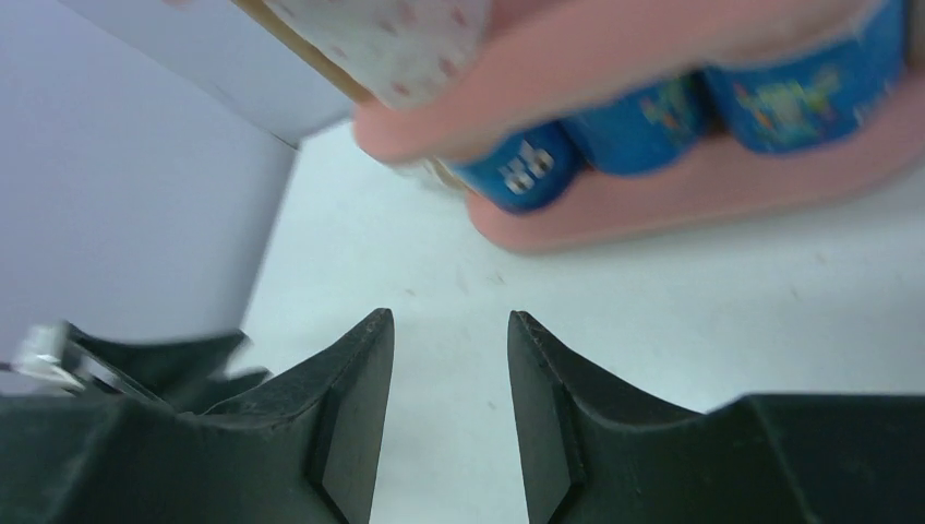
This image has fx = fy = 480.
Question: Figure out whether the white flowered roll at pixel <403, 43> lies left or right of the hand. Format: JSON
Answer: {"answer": "left"}

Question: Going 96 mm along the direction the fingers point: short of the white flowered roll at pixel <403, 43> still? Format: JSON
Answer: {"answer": true}

